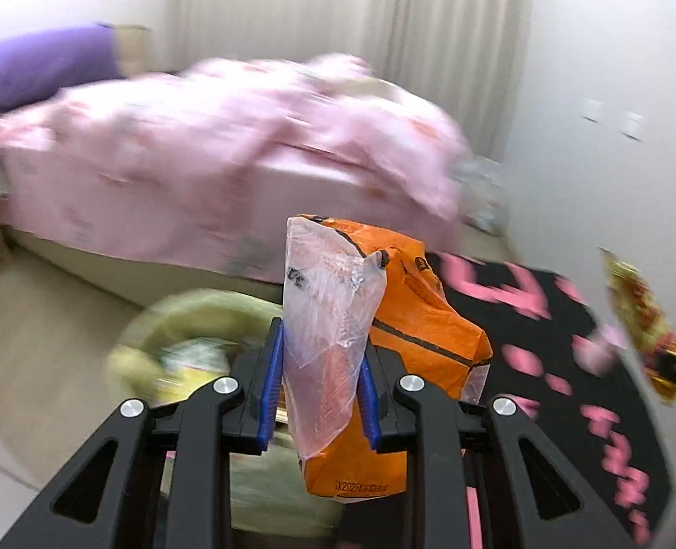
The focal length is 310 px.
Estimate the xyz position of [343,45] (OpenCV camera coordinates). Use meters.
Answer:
(0.073, -1.602, 1.737)

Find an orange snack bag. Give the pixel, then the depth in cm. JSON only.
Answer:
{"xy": [418, 329], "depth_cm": 15.3}

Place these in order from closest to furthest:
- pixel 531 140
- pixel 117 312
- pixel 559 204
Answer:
pixel 117 312
pixel 559 204
pixel 531 140

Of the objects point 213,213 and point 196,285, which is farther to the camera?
point 196,285

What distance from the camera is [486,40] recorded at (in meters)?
1.513

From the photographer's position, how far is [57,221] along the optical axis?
701 millimetres

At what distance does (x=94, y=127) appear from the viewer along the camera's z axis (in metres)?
0.435

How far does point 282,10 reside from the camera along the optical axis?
1.609 m

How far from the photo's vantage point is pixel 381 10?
152.6 cm

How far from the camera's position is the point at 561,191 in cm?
113.6

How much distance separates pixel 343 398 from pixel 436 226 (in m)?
0.488

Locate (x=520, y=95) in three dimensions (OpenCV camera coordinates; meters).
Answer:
(1.280, -1.183, 1.573)

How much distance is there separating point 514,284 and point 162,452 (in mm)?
548

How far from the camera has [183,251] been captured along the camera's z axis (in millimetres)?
655

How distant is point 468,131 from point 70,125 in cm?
231.1

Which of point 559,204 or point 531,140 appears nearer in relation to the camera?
point 559,204

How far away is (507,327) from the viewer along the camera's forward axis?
382 mm

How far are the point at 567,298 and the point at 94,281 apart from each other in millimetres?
1367
